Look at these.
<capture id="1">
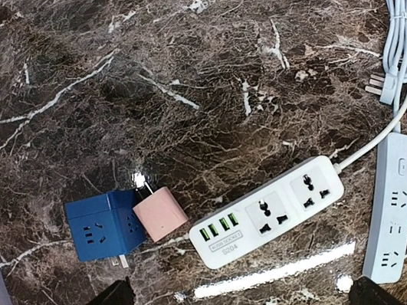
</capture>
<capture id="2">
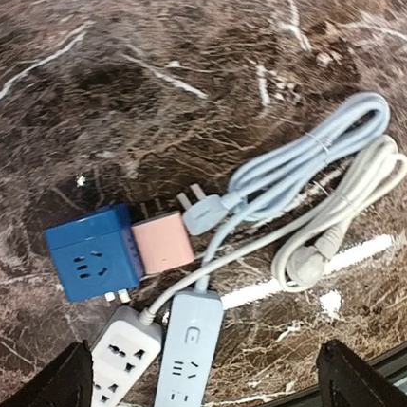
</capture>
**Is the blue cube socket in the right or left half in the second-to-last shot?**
left

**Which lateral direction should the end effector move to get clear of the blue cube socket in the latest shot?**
right

